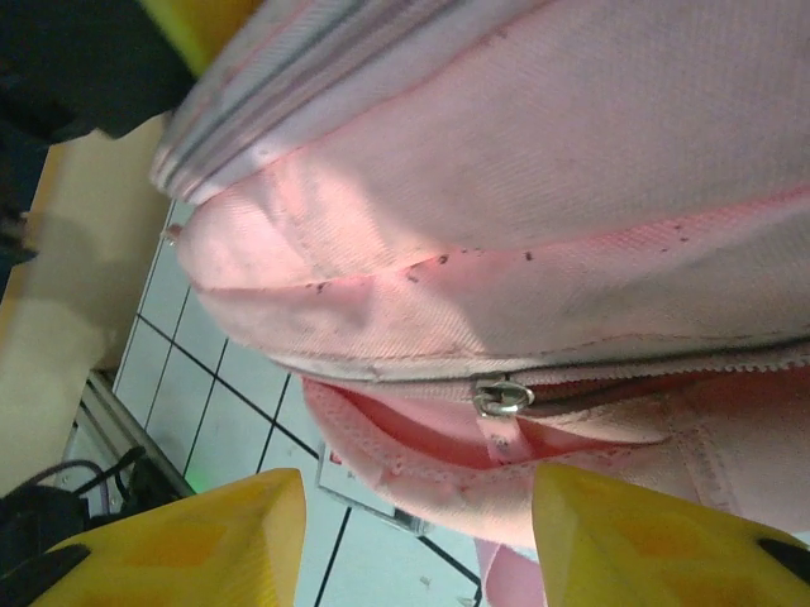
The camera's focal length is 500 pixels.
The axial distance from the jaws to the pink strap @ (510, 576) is 3.1 inches.
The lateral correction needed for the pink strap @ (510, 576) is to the right.
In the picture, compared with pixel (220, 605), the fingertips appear higher.
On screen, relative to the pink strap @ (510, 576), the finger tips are higher.
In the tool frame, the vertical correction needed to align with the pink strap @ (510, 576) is 5.3 inches down.
